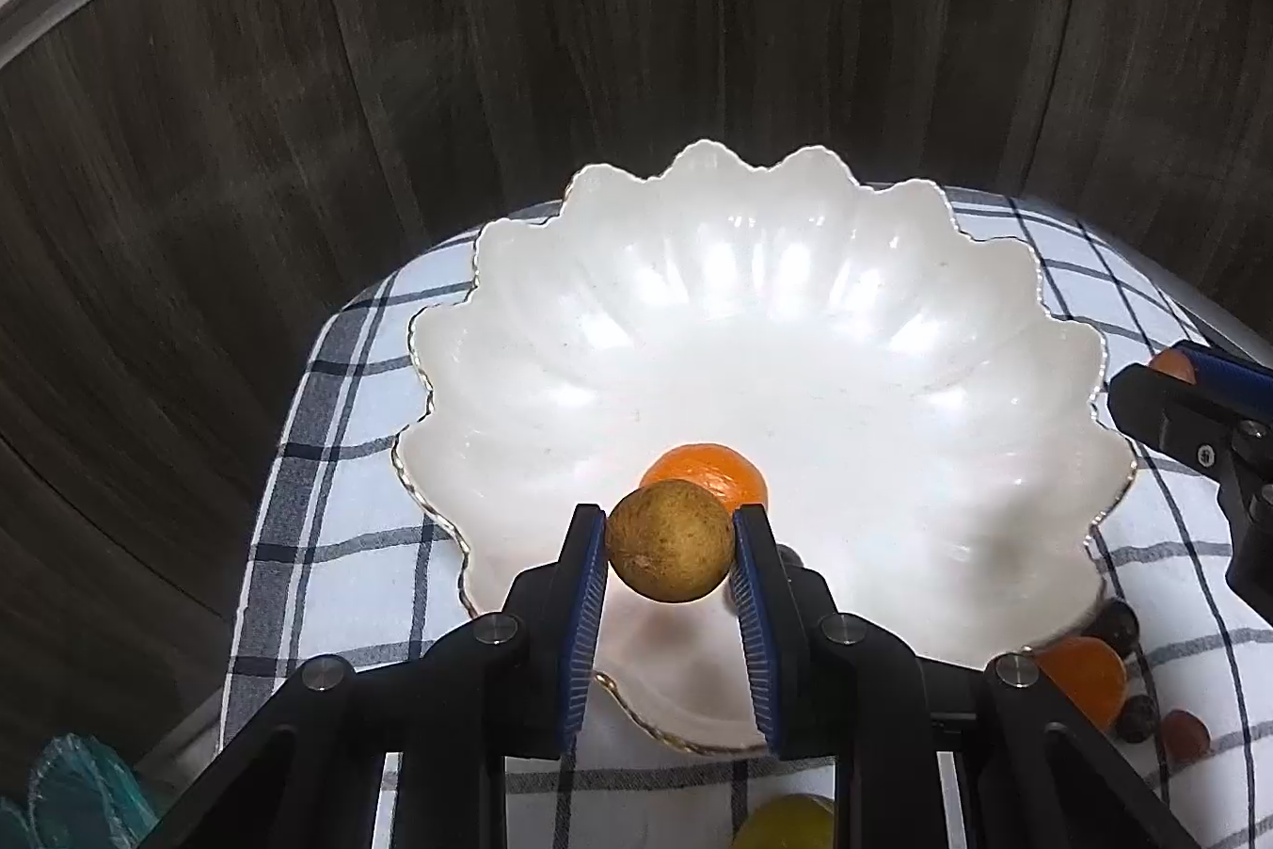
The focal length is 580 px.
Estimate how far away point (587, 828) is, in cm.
14.9
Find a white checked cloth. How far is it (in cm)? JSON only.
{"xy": [619, 836], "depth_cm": 14.7}
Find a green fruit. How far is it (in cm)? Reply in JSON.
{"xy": [781, 848], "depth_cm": 11.5}
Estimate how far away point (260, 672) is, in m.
0.17
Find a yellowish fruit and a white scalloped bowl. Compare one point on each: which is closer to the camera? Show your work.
Yellowish fruit: pixel (666, 534), depth ~ 10.3 cm
White scalloped bowl: pixel (797, 317), depth ~ 29.6 cm
Comparison: 10.3 < 29.6
Answer: yellowish fruit
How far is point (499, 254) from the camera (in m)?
0.25
